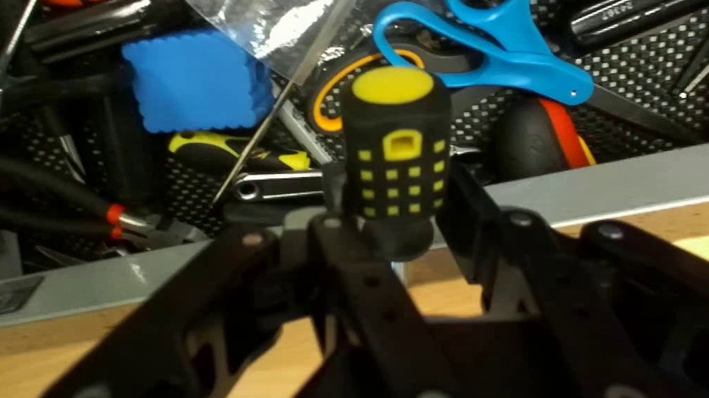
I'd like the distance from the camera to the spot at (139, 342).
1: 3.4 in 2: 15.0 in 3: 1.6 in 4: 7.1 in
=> 1
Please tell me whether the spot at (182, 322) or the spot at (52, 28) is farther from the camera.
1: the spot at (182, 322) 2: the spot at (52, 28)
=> 2
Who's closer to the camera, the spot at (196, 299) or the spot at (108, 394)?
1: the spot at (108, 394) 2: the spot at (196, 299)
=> 1
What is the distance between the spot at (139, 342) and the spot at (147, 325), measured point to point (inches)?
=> 0.2 in
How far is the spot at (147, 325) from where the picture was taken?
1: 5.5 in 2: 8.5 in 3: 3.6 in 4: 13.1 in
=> 3
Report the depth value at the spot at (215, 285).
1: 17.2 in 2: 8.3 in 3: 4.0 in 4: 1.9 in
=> 3
